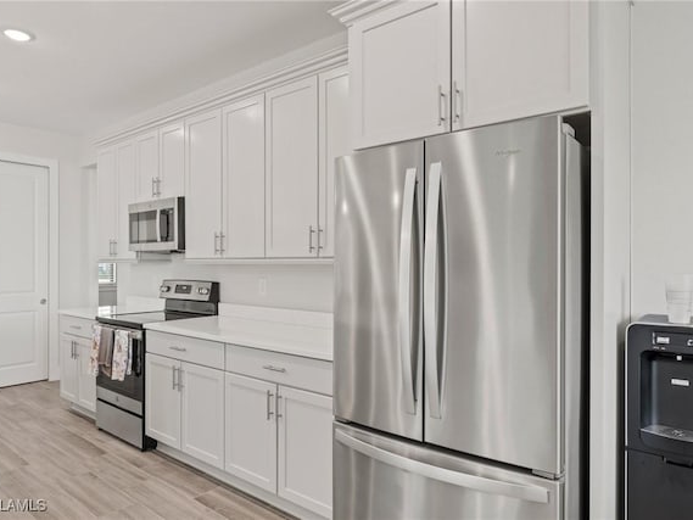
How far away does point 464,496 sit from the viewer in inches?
63.5

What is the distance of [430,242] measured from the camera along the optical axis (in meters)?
1.66

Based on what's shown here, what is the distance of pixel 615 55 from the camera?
1.77 metres

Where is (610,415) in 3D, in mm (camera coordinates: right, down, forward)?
(918, 541, 1698)

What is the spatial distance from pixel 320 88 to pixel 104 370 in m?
2.60

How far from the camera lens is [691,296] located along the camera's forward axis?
1731mm

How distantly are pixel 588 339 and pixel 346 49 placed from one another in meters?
1.83

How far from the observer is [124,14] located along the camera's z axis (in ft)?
8.74

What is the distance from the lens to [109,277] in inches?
214

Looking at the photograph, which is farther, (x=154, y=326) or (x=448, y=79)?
(x=154, y=326)

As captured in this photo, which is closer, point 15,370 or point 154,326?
point 154,326

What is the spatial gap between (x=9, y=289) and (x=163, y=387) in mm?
2878

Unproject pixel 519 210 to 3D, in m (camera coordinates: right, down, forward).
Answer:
(0.53, -0.15, 1.51)

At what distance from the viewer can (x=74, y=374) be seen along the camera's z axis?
4179mm

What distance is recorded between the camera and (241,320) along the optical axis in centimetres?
354

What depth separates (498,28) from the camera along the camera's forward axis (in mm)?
1681

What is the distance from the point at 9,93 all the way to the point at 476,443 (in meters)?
4.41

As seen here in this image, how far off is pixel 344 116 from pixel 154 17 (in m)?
1.18

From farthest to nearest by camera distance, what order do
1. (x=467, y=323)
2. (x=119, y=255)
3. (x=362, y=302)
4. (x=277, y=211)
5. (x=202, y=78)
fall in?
(x=119, y=255), (x=202, y=78), (x=277, y=211), (x=362, y=302), (x=467, y=323)

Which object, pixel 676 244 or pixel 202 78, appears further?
pixel 202 78

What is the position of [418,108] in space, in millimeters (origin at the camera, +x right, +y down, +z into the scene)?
(276, -579, 1882)

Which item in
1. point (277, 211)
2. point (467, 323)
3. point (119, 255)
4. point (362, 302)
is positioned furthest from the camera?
point (119, 255)

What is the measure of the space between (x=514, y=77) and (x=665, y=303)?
1091 mm
